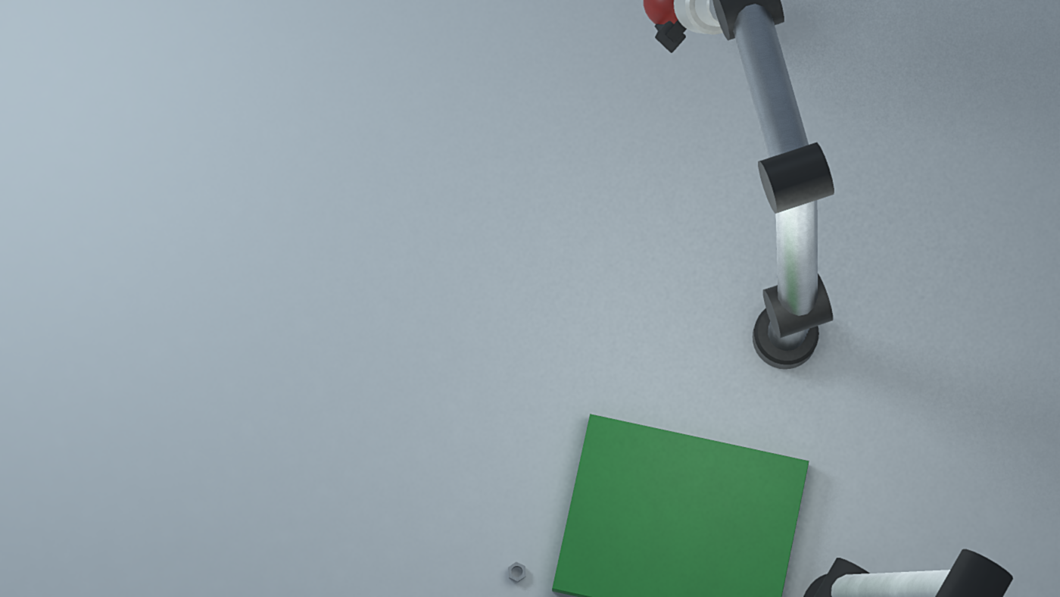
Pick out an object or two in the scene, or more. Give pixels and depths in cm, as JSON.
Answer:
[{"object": "nut", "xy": [512, 567], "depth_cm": 353.6}]

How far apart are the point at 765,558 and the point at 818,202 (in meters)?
0.420

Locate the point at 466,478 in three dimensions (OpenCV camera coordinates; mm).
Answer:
(-71, 203, 3568)

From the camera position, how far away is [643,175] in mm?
3640

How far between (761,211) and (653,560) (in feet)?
1.394

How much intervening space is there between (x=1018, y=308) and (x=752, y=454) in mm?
353

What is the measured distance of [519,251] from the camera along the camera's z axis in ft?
11.881

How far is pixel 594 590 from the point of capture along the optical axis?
3517mm

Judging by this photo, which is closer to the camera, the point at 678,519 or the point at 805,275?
the point at 805,275

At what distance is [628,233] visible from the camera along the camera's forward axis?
3.626m

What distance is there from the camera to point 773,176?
3130mm

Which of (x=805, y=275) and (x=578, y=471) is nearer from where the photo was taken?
(x=805, y=275)

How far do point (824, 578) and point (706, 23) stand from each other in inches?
24.06

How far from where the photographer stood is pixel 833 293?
3611 millimetres

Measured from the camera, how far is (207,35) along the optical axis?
12.054 feet

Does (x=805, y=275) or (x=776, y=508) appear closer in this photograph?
(x=805, y=275)

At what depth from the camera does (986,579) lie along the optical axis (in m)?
2.952

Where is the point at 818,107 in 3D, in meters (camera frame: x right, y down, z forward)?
(0.334, -0.220, 3.656)
